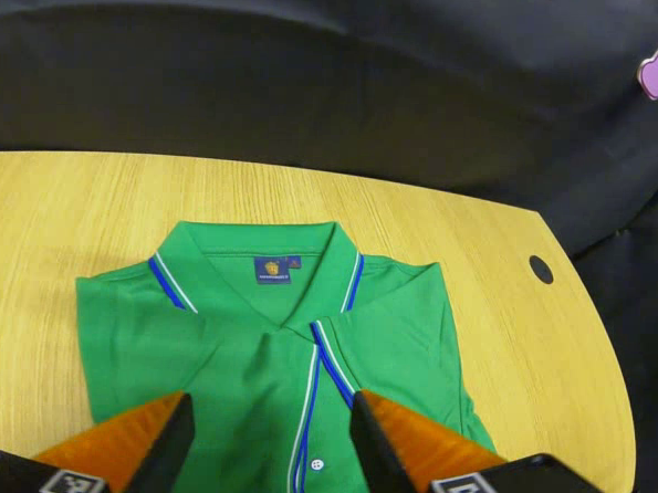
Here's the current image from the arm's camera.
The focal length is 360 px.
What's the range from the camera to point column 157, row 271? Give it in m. Roughly 0.221 m from the viewpoint.
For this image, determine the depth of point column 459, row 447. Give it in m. 0.096 m from the camera.
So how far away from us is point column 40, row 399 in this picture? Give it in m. The camera is 0.133 m from point column 40, row 399.
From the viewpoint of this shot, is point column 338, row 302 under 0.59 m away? yes
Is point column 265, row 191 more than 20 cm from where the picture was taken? yes
